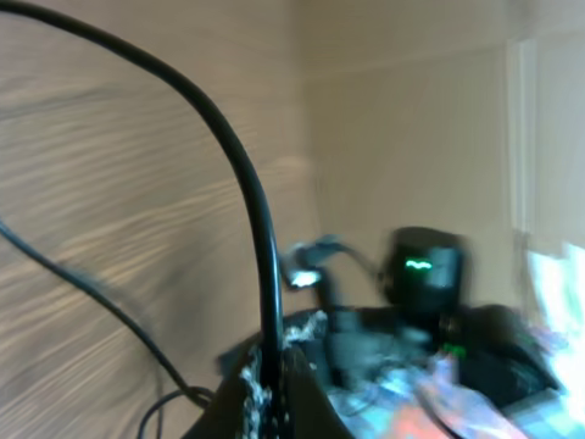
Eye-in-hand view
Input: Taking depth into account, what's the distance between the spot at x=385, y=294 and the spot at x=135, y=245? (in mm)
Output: 237
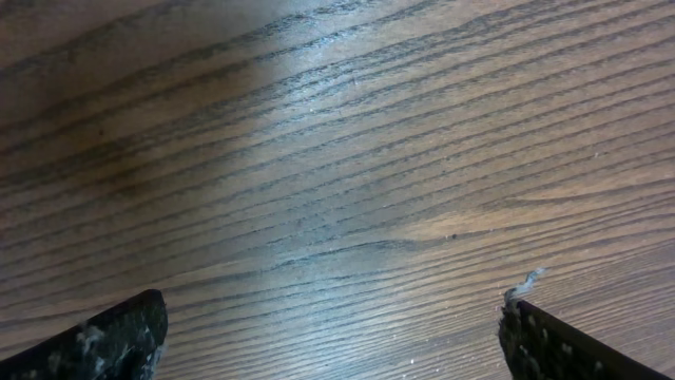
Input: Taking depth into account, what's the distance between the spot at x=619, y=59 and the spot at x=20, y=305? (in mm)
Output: 260
